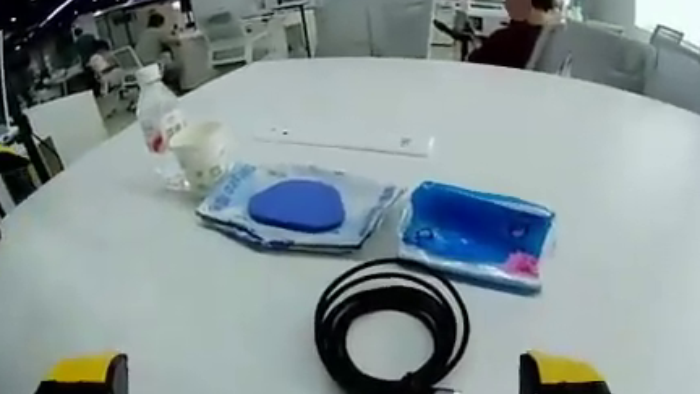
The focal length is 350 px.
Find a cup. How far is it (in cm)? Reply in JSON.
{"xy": [198, 146], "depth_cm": 39.5}
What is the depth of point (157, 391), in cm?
22.3
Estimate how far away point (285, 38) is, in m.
3.65
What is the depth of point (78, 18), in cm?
412.6
